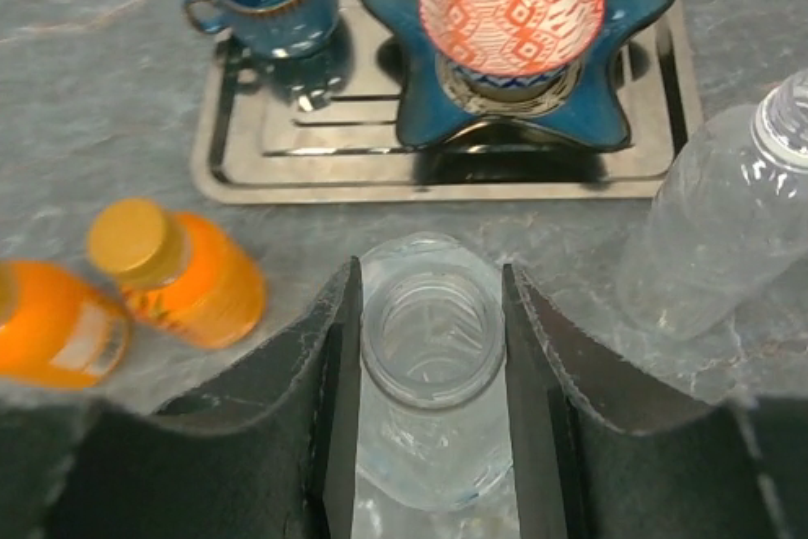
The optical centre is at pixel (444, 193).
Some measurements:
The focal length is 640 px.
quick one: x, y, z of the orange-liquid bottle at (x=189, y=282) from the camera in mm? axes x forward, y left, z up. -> 321, 129, -45
